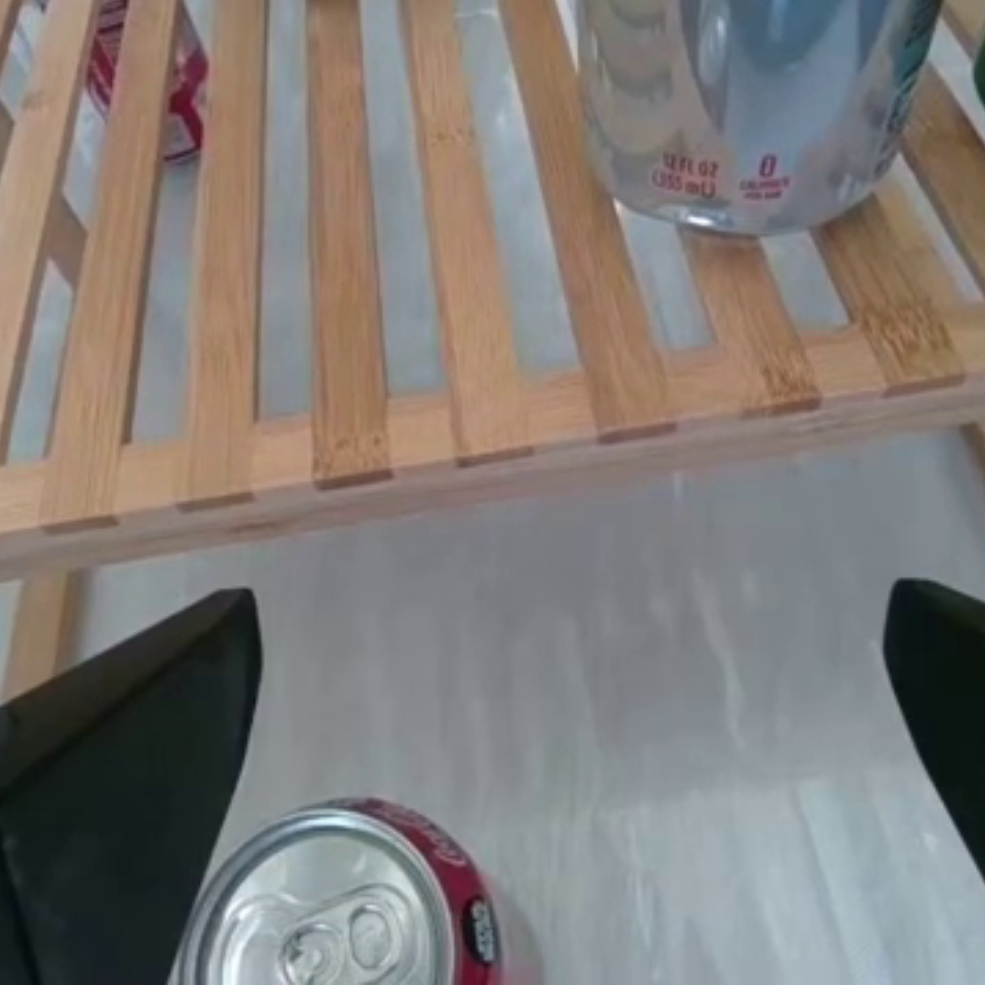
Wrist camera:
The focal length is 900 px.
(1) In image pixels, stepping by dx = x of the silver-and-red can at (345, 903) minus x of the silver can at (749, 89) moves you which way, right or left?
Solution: left
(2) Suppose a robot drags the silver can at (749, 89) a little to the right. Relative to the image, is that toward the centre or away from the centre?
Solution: away from the centre
